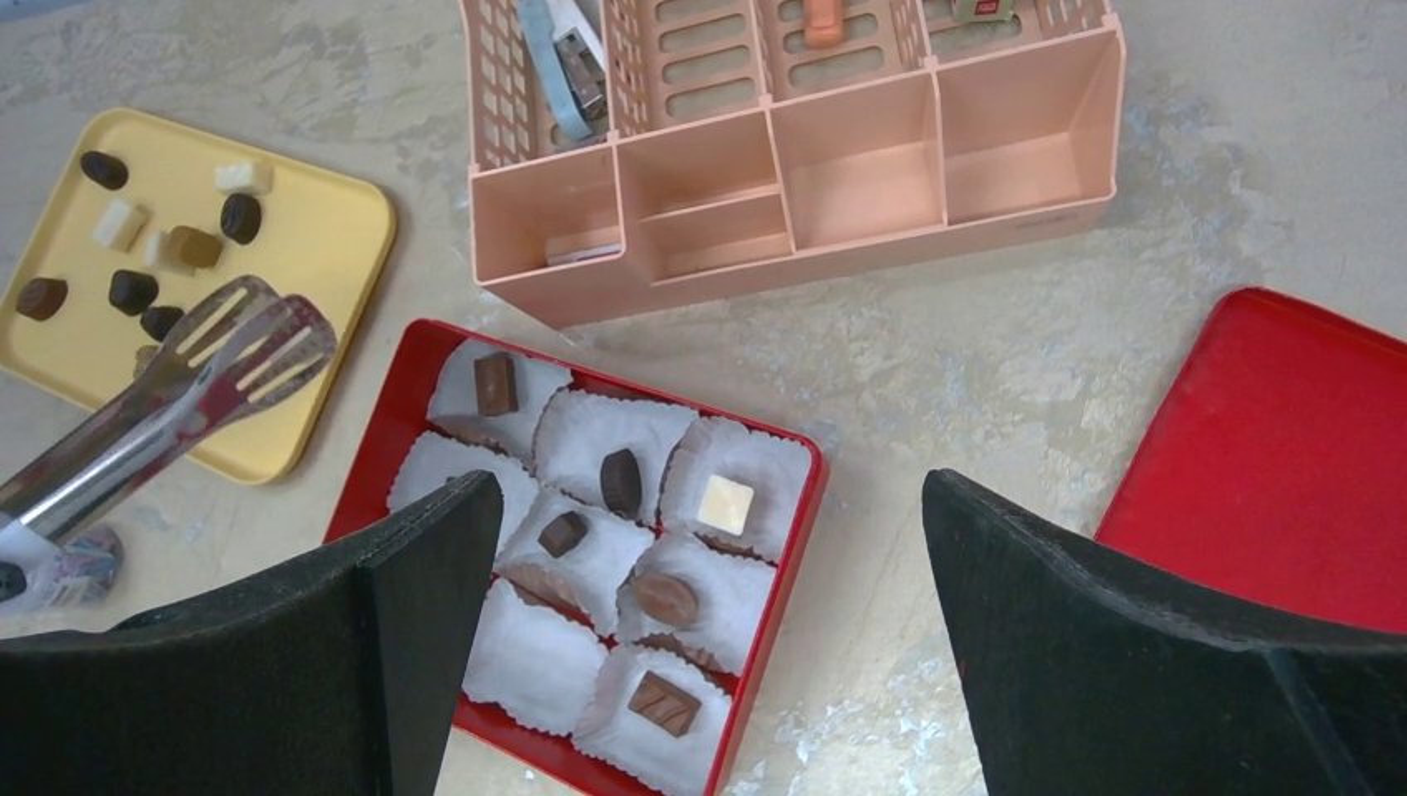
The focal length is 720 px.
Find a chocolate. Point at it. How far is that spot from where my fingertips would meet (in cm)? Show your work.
Where the fingertips would meet: pixel (709, 483), depth ~ 15.0 cm
Chocolate: pixel (621, 481), depth ~ 40.8 cm
Forward = object depth - fingertip depth = 40.8 - 15.0 = 25.8 cm
Right of the fingertips ~ -5.2 cm
Down from the fingertips ~ 2.5 cm
Total distance = sqrt(forward**2 + right**2 + down**2) = sqrt(25.8**2 + (-5.2)**2 + 2.5**2) = 26.4 cm
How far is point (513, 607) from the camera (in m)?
0.415
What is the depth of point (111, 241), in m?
0.530
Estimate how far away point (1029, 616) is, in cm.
9.9
